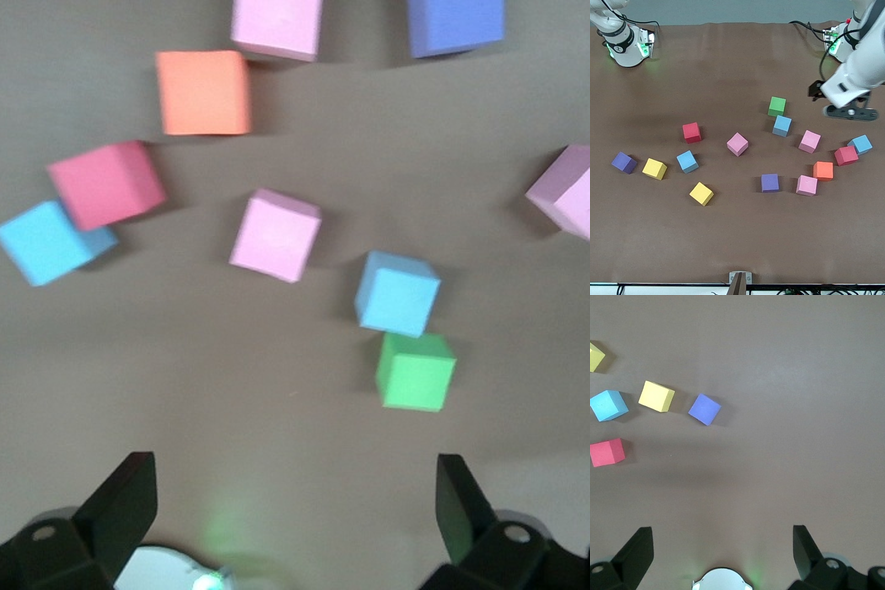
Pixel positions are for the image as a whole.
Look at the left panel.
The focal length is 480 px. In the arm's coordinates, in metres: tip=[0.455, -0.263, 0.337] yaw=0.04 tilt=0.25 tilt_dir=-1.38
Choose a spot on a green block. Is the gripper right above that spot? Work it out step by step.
Green block: pixel (417, 372)
Spot straight below the gripper: (301, 265)
Gap right in the picture ≈ 0.111 m
Gap up in the picture ≈ -0.115 m
Picture right, in the arm's axes = (cos(yaw), sin(yaw)) = (cos(0.04), sin(0.04)) = (0.999, 0.040)
Picture up, in the arm's axes = (-sin(yaw), cos(yaw)) = (-0.040, 0.999)
Move = gap right × picture right + gap up × picture up = 0.111 × (0.999, 0.040) + (-0.115) × (-0.040, 0.999) = (0.115, -0.110) m
Goal = tip + move = (0.455, -0.263) + (0.115, -0.110) = (0.570, -0.373) m
Length of the move = √(0.115² + (-0.110)²) = 0.159 m
Lined up (within 0.02 m)? 0.159 ≥ 0.02, so no
